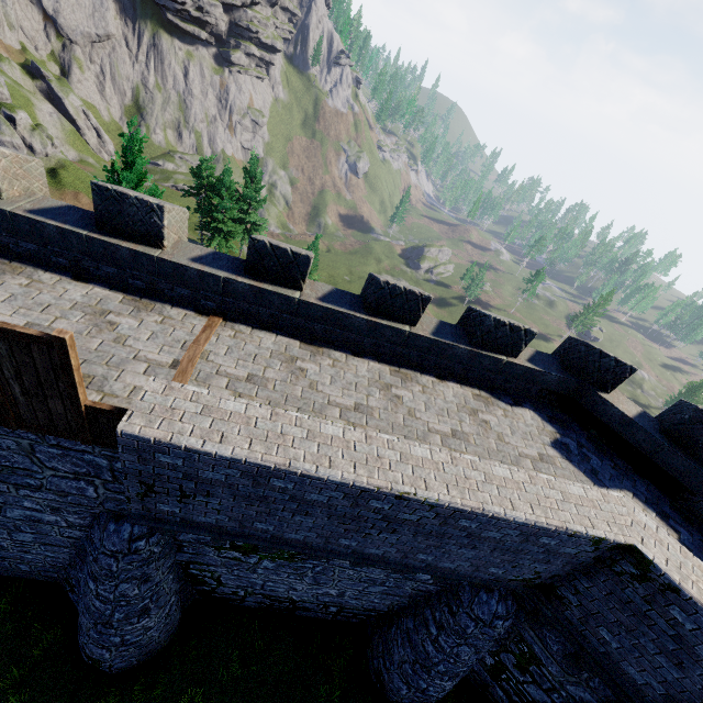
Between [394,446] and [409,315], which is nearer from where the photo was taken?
[394,446]

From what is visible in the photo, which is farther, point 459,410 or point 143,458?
point 459,410

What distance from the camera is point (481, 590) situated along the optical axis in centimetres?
833

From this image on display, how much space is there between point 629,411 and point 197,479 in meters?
10.2

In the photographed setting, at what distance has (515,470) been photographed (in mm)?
6172

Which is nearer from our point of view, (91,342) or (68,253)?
(91,342)

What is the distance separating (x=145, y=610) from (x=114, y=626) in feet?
2.13

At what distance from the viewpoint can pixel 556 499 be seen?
19.7ft

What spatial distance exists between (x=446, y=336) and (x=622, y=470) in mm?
5637

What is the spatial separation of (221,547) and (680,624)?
855 cm

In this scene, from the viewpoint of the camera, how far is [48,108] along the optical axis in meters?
51.1

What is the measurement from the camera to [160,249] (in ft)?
24.2

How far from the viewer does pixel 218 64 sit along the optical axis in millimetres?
70875

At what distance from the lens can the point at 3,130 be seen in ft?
115

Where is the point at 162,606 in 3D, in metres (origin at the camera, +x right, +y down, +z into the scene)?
(-4.44, 5.99, 8.24)

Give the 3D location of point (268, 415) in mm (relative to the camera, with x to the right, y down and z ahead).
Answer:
(-1249, 968, 5293)

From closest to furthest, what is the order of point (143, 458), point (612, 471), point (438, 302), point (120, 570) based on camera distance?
point (143, 458)
point (120, 570)
point (612, 471)
point (438, 302)

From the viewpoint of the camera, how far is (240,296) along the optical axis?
7.75 meters

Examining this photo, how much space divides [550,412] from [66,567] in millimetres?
13375

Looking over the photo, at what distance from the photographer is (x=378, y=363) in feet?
28.8

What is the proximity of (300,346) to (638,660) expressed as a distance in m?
8.74

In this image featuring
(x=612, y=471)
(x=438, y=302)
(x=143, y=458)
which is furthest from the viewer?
(x=438, y=302)

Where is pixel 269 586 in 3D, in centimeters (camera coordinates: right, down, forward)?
(-220, 632, 947)
